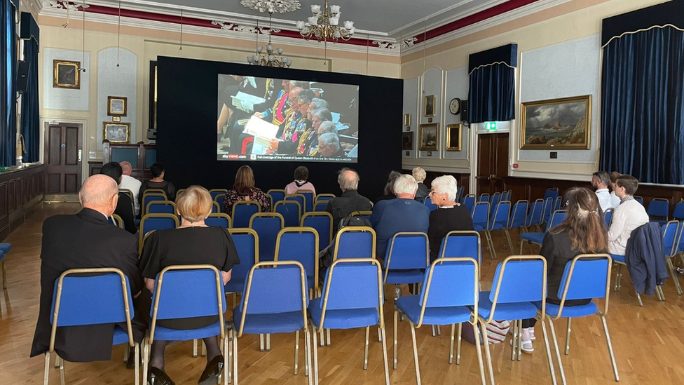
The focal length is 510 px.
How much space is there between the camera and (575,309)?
130 inches

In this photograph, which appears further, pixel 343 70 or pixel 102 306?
pixel 343 70

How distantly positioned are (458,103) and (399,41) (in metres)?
3.38

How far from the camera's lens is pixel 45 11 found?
11.9 metres

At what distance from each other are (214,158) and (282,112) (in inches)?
76.3

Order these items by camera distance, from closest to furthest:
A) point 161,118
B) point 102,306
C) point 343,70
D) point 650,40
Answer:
point 102,306
point 650,40
point 161,118
point 343,70

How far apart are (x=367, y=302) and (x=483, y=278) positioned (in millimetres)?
3386

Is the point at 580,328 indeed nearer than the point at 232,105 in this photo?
Yes

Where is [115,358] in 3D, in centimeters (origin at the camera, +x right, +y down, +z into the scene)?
(-155, 114, 348)

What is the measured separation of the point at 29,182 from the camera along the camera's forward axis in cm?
966

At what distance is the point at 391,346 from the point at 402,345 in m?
0.09

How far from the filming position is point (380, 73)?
14891mm

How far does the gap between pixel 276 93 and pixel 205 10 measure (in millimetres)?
2802

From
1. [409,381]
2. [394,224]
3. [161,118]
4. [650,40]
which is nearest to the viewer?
[409,381]

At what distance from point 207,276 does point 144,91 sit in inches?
455

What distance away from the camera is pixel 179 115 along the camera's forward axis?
11000 millimetres

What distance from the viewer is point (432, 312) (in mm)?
3064

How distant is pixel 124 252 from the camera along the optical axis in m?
2.65

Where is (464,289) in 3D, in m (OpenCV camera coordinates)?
(0.72, 0.58, 2.99)

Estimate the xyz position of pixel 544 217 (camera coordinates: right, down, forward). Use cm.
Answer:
(317, 38, 793)

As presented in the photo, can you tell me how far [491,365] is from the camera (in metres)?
3.23

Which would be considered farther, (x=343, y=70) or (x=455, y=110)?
(x=343, y=70)

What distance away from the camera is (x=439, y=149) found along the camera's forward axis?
43.6ft
